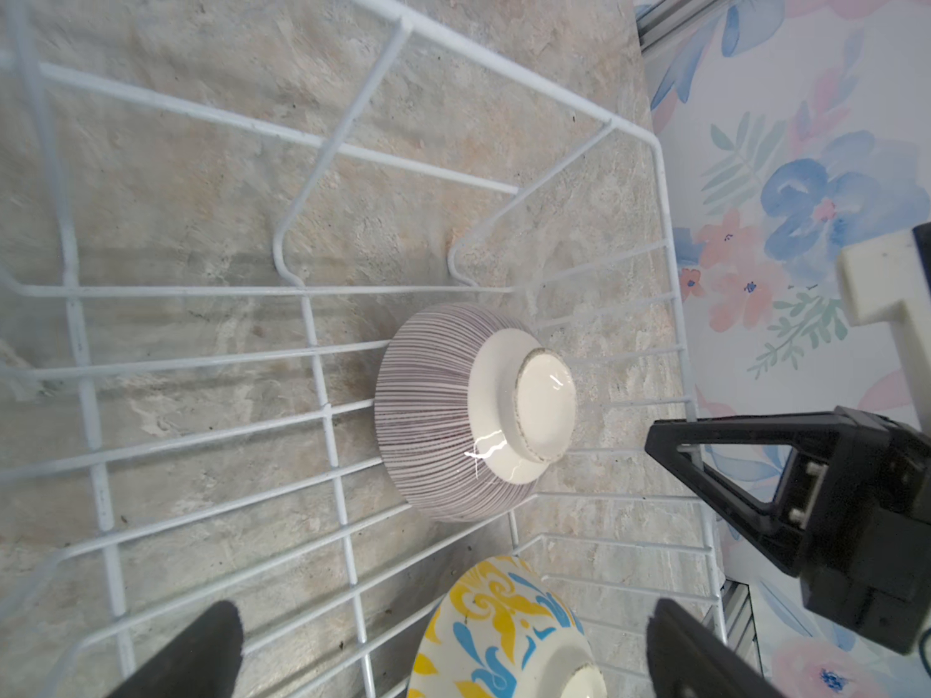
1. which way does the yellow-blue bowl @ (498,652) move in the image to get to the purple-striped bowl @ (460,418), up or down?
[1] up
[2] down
[1]
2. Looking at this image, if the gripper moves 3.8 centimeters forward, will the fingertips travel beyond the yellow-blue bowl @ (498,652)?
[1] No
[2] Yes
[1]
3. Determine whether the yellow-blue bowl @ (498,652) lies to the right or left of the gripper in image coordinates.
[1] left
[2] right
[2]
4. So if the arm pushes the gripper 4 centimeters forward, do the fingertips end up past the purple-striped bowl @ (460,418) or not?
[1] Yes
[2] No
[2]
